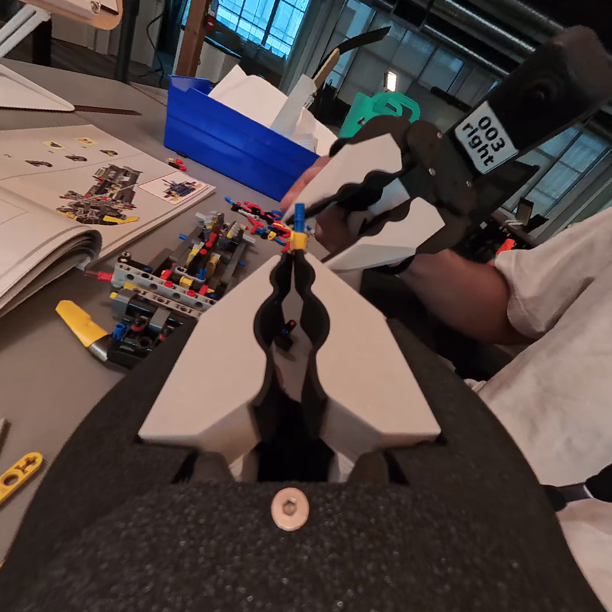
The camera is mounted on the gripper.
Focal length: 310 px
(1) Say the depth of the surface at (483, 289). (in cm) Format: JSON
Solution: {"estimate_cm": 37.4}
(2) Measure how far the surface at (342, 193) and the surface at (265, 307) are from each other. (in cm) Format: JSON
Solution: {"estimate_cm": 9.5}
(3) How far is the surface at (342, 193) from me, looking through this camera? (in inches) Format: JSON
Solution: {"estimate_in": 6.5}
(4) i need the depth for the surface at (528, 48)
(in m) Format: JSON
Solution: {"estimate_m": 4.172}
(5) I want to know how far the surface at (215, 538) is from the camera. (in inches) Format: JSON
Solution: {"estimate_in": 1.9}
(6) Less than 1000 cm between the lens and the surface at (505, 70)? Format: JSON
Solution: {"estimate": true}
